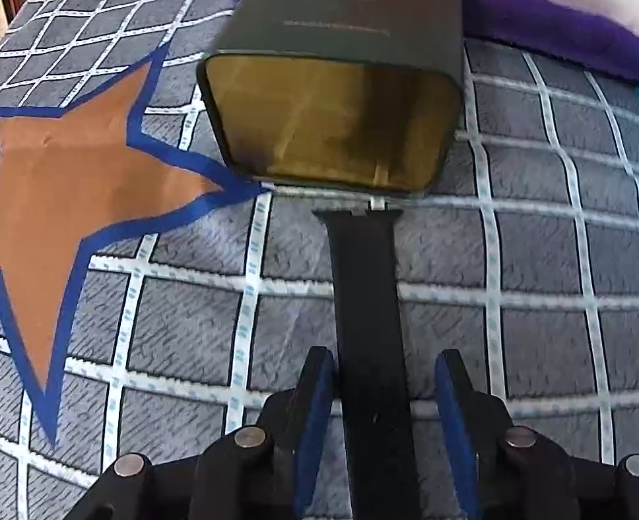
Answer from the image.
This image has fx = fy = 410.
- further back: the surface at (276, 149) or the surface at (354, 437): the surface at (276, 149)
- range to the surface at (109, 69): 0.193 m
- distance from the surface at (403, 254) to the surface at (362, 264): 0.016 m
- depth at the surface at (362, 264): 0.138 m
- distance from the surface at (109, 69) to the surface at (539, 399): 0.263 m
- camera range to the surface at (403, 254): 0.140 m
